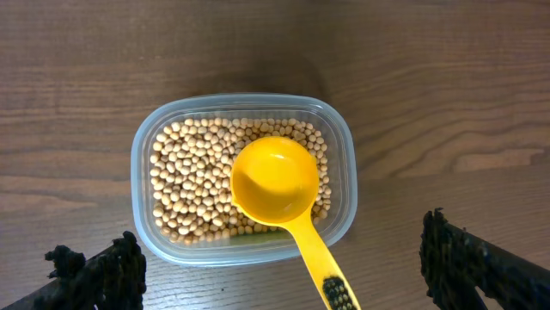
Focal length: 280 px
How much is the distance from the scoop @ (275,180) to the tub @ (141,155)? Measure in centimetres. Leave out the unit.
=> 9.7
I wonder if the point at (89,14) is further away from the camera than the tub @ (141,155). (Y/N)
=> Y.
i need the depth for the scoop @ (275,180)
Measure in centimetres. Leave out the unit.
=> 21.2
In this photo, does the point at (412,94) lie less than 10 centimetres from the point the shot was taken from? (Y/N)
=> N.
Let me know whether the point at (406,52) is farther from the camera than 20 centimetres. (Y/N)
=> Y.
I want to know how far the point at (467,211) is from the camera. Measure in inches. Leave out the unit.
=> 12.1
